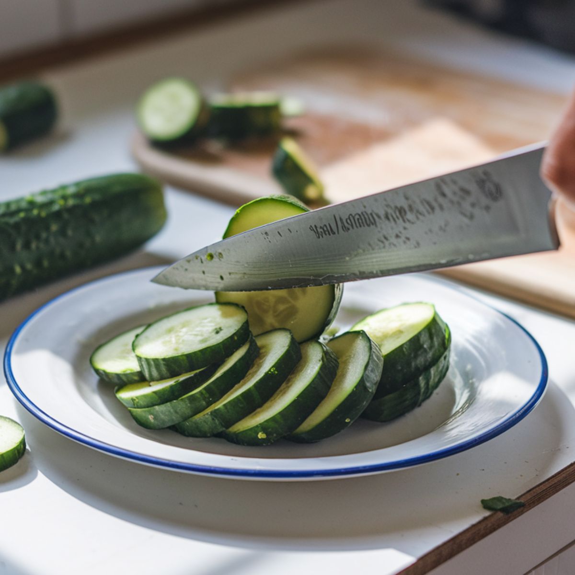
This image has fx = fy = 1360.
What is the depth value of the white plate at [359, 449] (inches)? About 23.2 inches.
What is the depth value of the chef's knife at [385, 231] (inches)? About 23.5 inches.
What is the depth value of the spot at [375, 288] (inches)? About 27.8 inches.
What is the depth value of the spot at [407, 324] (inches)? About 24.1 inches.
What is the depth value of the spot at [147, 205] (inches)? About 31.5 inches.
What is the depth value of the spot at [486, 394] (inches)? About 24.0 inches.
